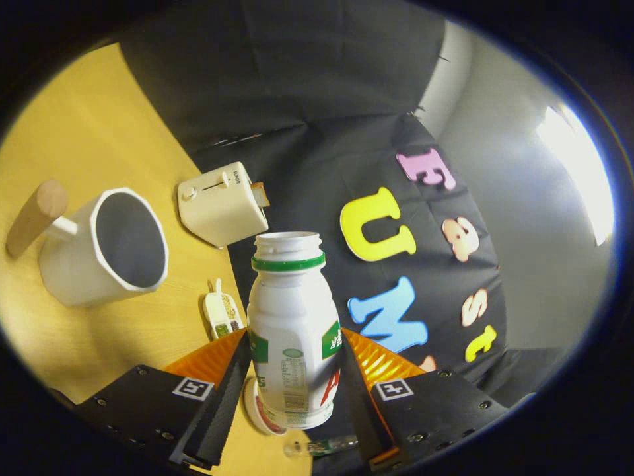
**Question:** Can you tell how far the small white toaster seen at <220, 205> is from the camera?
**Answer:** About 16.5 inches.

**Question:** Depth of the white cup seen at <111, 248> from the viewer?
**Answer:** About 4.3 inches.

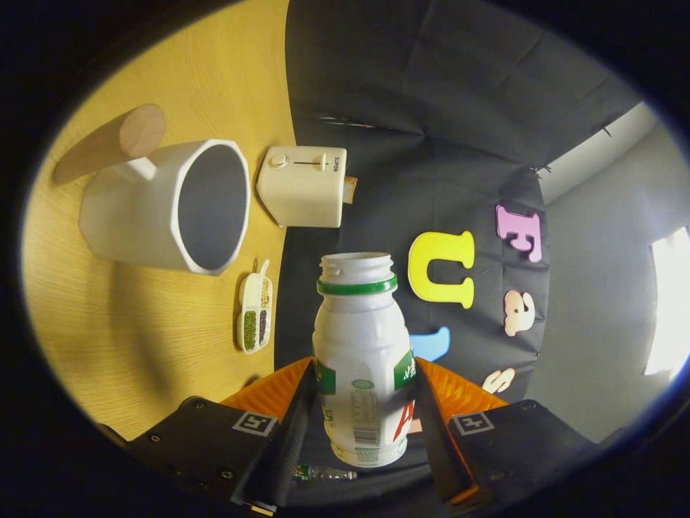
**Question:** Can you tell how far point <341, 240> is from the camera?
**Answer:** About 33.8 inches.

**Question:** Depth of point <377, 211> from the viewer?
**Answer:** About 36.3 inches.

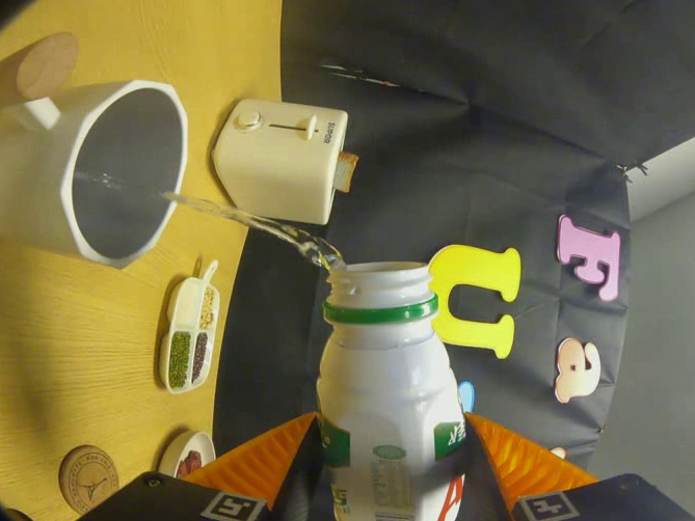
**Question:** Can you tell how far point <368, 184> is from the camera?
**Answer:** About 37.7 inches.

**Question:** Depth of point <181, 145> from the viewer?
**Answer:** About 5.7 inches.

